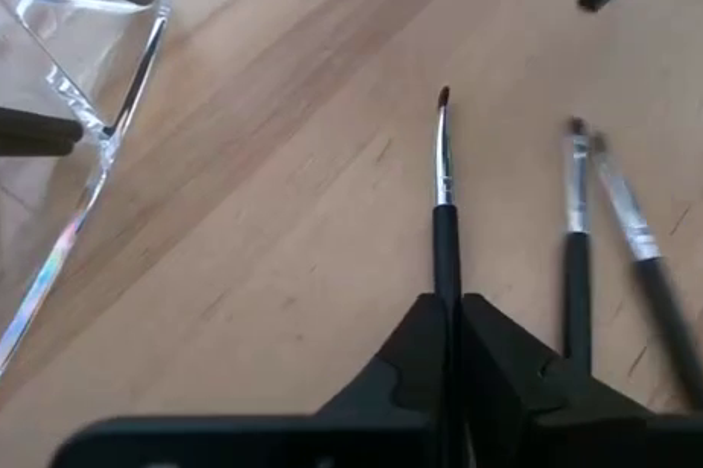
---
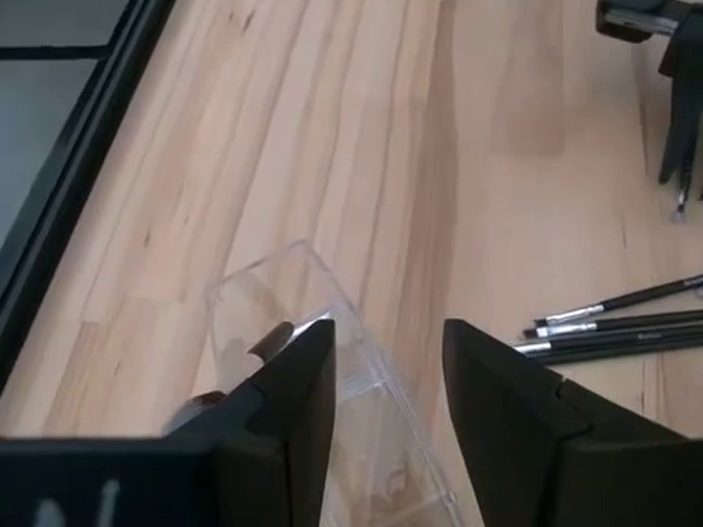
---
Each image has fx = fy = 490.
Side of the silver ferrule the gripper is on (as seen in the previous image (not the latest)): left
